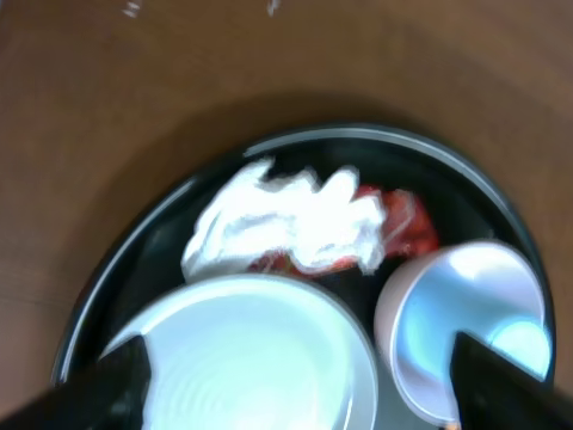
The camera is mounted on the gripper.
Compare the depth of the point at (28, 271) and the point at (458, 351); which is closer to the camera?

The point at (458, 351).

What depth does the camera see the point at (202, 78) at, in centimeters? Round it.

Around 24 centimetres.

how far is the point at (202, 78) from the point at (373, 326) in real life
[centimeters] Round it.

Around 21 centimetres, point to point.

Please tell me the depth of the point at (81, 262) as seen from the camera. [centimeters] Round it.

About 23 centimetres from the camera.

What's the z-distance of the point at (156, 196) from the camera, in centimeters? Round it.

I'd say 24 centimetres.

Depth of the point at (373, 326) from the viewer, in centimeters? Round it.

About 28 centimetres from the camera.

